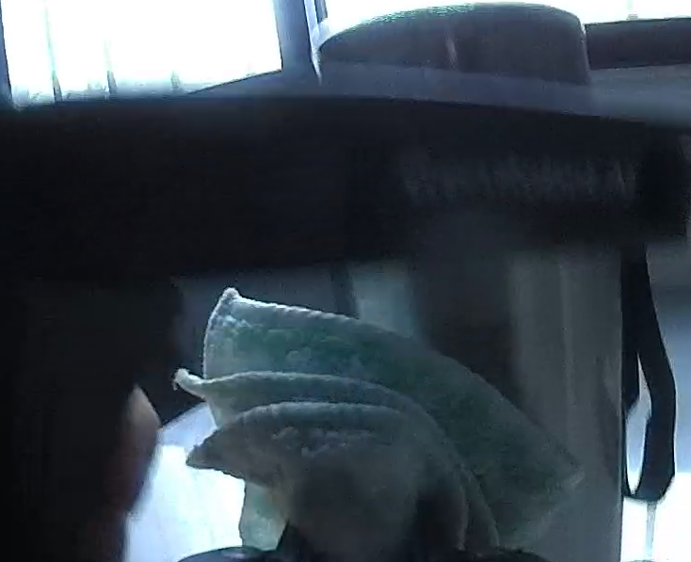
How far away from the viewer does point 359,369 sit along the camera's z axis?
0.111m

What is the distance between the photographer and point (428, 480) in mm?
102

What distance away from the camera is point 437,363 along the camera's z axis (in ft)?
0.366

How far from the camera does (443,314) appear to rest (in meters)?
0.119

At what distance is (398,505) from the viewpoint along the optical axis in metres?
0.099

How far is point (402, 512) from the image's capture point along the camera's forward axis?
0.325 feet

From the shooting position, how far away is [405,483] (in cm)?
10.0
